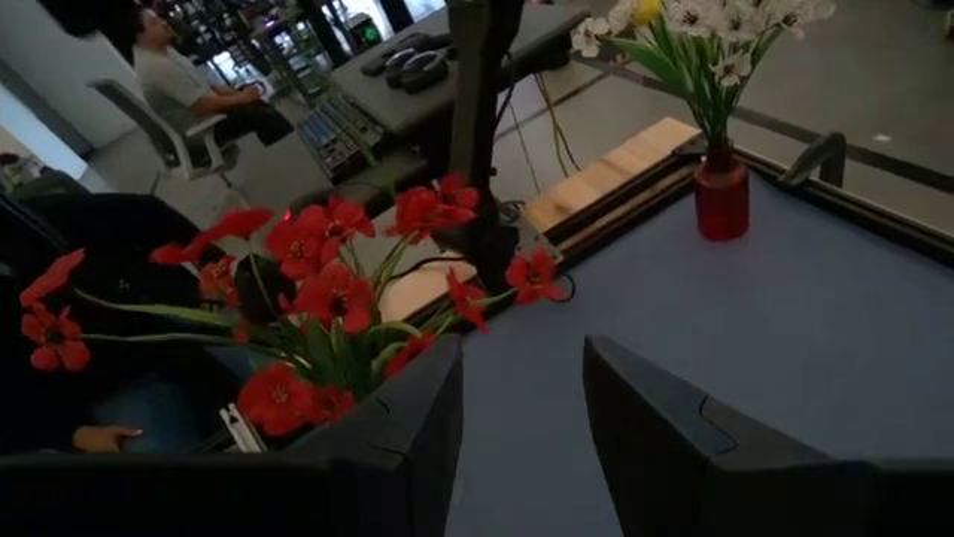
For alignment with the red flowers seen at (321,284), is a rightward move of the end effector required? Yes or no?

No

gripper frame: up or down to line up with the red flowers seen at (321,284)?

down

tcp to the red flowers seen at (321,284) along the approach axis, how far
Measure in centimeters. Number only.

14

